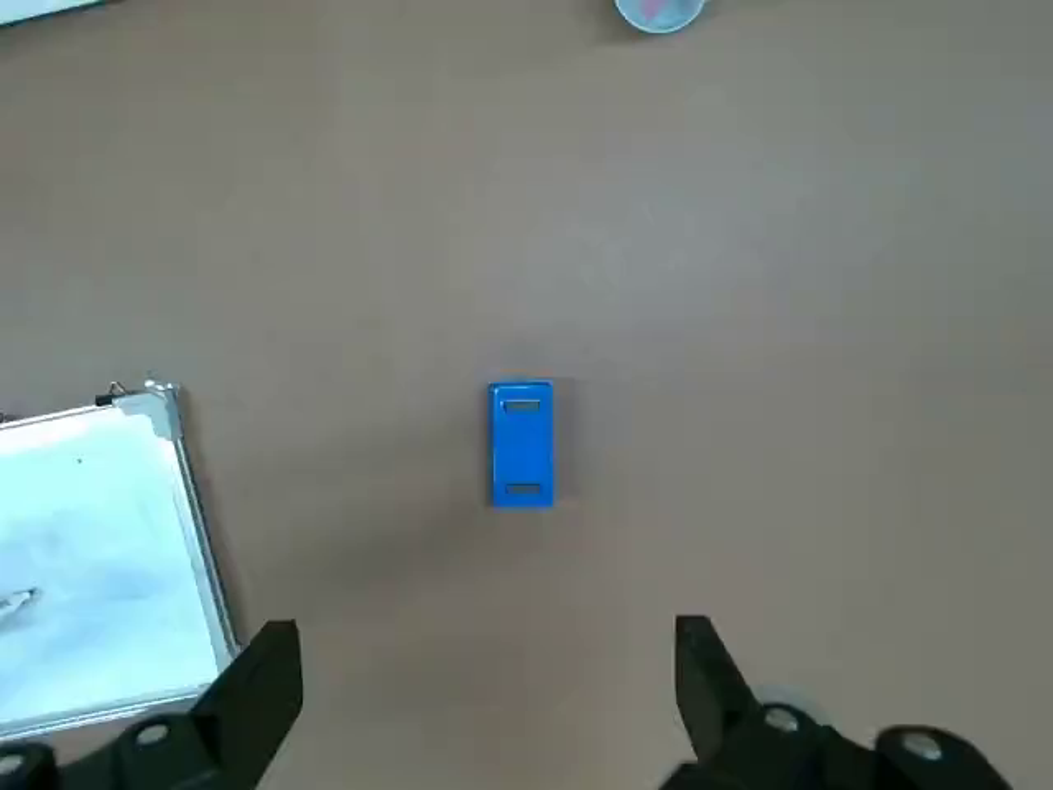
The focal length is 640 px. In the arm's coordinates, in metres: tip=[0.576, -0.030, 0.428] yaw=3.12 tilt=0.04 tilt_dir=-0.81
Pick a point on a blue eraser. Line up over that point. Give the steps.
Blue eraser: pixel (520, 404)
Going straight down, the gripper lands at: (532, 422)
Error right in the image ~ -0.010 m
Error up in the image ~ 0.016 m
Image right, in the arm's axes = (cos(yaw), sin(yaw)) = (cos(3.12), sin(3.12)) = (-1.000, 0.022)
Image up, in the arm's axes = (-sin(yaw), cos(yaw)) = (-0.022, -1.000)
Move = error right * image right + error up * image up = -0.010 * (-1.000, 0.022) + 0.016 * (-0.022, -1.000) = (0.010, -0.016) m
New position = tip + move = (0.576, -0.030) + (0.010, -0.016) = (0.586, -0.046) m
Length of the move = sqrt(0.010**2 + (-0.016)**2) = 0.019 m
Lined up before the move (within 0.02 m)? 0.019 < 0.02, so yes
